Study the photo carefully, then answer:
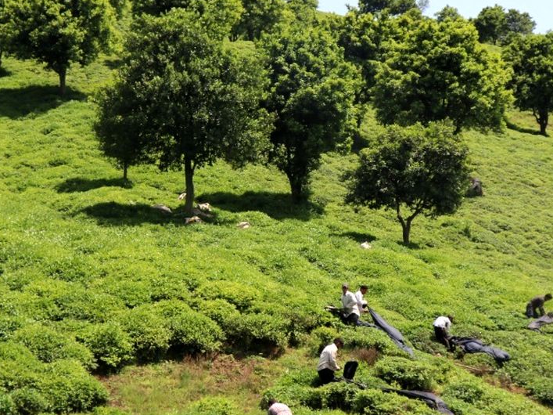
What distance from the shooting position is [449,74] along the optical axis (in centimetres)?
6562

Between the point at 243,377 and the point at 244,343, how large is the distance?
2297 millimetres

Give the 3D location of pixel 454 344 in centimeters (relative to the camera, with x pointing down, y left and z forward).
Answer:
(595, -770, 3014)

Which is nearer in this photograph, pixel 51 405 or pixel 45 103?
pixel 51 405

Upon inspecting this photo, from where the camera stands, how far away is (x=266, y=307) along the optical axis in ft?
93.8

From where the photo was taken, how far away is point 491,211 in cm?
6068

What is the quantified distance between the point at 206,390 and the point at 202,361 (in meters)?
1.77

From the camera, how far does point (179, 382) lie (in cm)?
2396

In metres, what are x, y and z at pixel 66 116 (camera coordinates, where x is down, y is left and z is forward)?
(-8.35, 19.20, 62.10)

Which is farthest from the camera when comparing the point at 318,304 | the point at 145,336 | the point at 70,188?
the point at 70,188

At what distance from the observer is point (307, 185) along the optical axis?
5297 centimetres

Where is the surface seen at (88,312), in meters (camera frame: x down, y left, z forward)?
(4.06, 7.24, 26.07)

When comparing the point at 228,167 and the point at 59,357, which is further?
the point at 228,167

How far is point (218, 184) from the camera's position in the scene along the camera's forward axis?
171 ft

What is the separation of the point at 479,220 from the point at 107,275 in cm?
3733

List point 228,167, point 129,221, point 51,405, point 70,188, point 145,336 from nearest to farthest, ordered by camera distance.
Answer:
point 51,405 → point 145,336 → point 129,221 → point 70,188 → point 228,167

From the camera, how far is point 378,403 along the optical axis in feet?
74.6

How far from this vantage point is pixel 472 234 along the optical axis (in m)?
53.9

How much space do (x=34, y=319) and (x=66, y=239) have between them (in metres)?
8.99

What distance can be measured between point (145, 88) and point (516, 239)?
31.7m

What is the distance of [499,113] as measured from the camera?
70.6 m

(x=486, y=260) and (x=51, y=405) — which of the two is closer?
(x=51, y=405)

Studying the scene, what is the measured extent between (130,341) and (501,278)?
1019 inches
